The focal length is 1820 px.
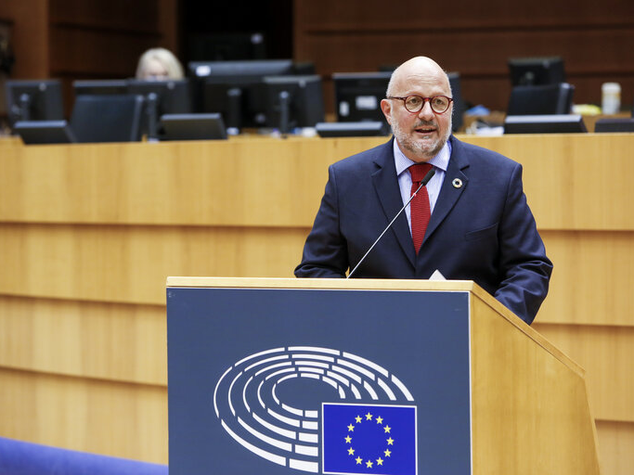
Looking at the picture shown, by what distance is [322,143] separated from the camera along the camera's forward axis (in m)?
5.99

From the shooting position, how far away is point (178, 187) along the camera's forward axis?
6387mm

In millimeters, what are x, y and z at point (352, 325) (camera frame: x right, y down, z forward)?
(59, 146, 3044)

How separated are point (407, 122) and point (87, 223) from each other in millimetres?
2929

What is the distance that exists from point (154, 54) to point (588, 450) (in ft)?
25.8

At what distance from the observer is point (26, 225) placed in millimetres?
6964

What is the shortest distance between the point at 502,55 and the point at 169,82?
7.41 metres

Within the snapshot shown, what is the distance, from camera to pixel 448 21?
1735 cm

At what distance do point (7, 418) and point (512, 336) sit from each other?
4426 millimetres

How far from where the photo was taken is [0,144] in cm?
1028

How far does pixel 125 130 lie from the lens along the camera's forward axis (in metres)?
9.14

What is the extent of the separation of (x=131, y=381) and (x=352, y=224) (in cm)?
258

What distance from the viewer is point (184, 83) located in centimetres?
1034

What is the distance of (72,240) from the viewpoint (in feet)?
22.1

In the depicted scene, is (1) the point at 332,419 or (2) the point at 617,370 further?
(2) the point at 617,370

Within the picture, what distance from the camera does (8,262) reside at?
7018 millimetres

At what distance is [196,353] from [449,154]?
1.12 m

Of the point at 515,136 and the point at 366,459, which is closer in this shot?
the point at 366,459

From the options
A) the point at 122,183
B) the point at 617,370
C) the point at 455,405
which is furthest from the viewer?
the point at 122,183

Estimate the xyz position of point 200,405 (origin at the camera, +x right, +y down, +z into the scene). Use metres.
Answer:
(-0.20, 0.30, 3.20)

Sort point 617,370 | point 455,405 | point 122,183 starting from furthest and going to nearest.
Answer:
point 122,183 → point 617,370 → point 455,405

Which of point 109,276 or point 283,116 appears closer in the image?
point 109,276

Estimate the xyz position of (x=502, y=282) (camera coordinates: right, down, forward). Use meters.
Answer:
(0.40, 0.10, 3.90)
